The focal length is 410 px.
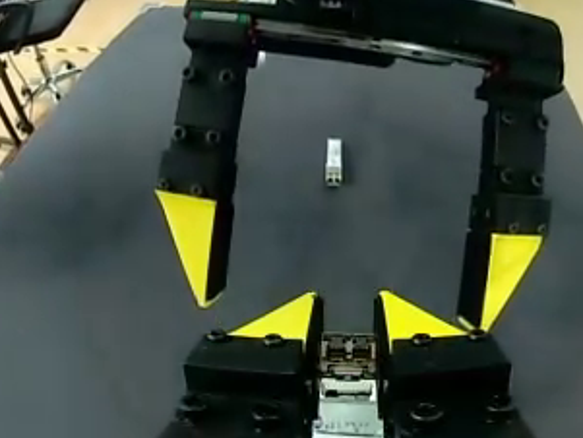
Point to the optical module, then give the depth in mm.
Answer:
[339,373], 103 mm

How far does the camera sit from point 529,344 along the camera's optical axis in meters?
0.26

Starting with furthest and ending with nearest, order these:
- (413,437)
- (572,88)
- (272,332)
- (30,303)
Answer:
1. (572,88)
2. (30,303)
3. (272,332)
4. (413,437)

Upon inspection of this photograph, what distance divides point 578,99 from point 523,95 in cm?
198.8

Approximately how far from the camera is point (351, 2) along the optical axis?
0.12 meters

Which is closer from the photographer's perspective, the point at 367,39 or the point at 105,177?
the point at 367,39

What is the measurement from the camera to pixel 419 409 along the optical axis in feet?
0.24

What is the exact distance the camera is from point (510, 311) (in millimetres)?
279

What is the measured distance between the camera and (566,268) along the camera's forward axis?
0.957 feet

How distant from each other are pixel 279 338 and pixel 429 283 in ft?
0.78

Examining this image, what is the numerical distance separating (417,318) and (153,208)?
312 mm

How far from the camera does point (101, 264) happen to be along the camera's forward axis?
0.33 metres

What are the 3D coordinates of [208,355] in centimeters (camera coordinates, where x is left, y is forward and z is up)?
(1.9, 8.5, -3.0)

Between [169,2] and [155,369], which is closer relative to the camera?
[155,369]

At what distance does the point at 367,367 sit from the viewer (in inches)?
4.00

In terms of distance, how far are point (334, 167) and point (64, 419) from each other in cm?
32.0

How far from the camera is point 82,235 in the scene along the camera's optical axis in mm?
350

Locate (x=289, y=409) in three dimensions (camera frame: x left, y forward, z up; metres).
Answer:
(0.002, 0.077, -0.039)
